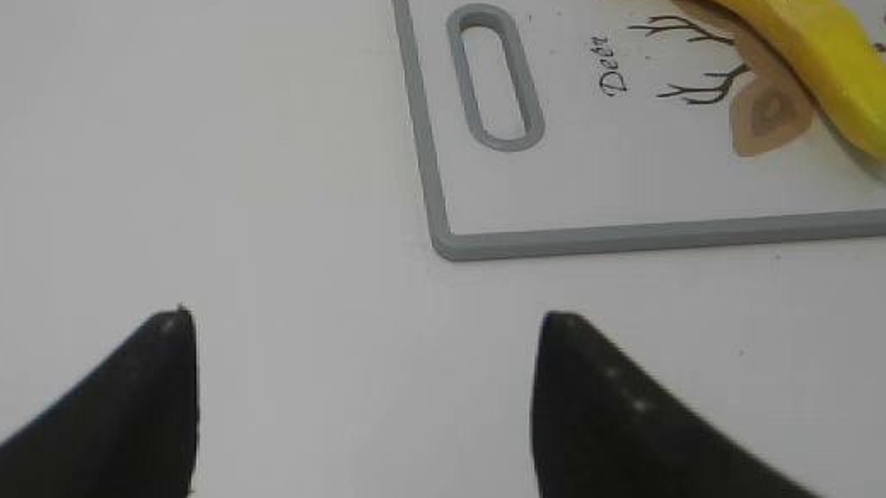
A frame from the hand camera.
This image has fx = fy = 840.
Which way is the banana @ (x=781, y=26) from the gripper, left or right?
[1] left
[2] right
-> [2] right
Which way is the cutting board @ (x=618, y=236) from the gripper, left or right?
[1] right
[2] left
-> [1] right
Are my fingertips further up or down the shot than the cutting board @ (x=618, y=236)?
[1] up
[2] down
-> [2] down
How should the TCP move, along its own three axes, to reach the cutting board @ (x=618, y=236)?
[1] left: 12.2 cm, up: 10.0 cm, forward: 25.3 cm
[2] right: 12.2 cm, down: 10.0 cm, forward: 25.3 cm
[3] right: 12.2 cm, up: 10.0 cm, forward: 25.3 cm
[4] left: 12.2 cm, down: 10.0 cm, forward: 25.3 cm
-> [2] right: 12.2 cm, down: 10.0 cm, forward: 25.3 cm
